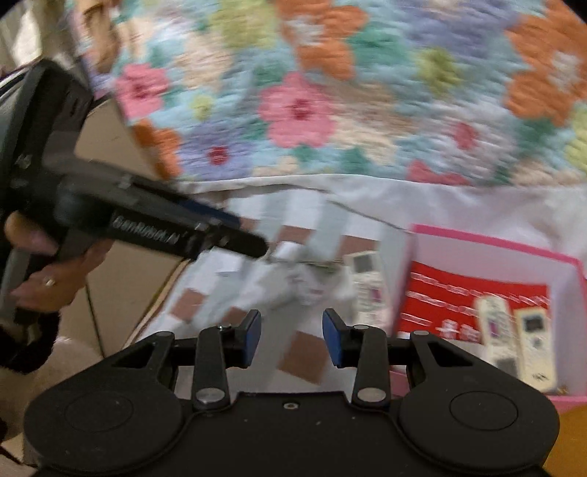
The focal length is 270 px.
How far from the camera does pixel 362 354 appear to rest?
7.9cm

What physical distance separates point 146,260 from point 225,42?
0.466m

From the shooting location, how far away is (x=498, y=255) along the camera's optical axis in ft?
0.994

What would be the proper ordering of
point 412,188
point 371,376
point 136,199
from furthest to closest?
1. point 412,188
2. point 136,199
3. point 371,376

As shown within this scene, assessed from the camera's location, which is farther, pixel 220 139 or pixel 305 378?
pixel 220 139

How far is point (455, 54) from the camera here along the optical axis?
0.653 ft

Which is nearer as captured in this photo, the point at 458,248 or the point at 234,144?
the point at 458,248

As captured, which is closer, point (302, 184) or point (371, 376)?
point (371, 376)

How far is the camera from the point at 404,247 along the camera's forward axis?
0.456 meters

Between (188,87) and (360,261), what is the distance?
1.577 feet

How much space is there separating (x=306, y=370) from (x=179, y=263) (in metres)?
0.393

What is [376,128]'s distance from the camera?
38.9cm

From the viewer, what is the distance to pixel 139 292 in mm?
519

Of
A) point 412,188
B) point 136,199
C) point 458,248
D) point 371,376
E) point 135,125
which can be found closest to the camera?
point 371,376

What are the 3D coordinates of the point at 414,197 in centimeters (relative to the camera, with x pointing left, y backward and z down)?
(-20.5, -41.3, -9.4)

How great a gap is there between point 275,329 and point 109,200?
0.361 meters

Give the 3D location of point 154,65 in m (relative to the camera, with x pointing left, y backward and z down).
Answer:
(0.293, -0.430, -0.408)

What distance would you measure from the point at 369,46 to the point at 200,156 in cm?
40.0

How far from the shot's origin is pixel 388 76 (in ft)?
0.940

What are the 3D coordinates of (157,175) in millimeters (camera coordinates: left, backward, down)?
(304, -556, -182)

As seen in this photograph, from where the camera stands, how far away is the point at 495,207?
33.9cm

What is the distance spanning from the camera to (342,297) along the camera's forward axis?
0.431 metres

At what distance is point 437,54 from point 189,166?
50.9 centimetres
